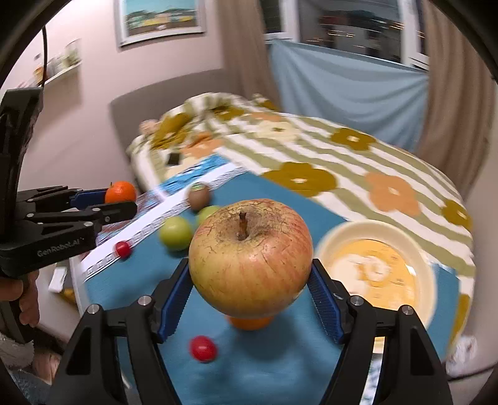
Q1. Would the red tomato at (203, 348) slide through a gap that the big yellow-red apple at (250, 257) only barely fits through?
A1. Yes

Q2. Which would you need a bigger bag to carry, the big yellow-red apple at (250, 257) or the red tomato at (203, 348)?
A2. The big yellow-red apple

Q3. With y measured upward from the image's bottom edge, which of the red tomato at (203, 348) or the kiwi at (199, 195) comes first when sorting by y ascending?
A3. The red tomato

